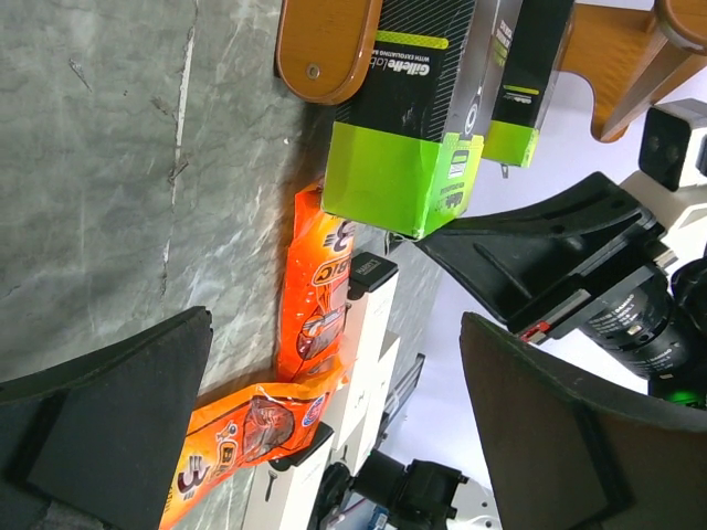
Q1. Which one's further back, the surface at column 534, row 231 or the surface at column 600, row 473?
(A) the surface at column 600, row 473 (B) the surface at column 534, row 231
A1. (B) the surface at column 534, row 231

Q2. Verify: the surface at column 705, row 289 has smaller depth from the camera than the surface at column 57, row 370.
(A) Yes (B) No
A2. (B) No

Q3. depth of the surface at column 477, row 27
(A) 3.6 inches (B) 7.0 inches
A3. (B) 7.0 inches

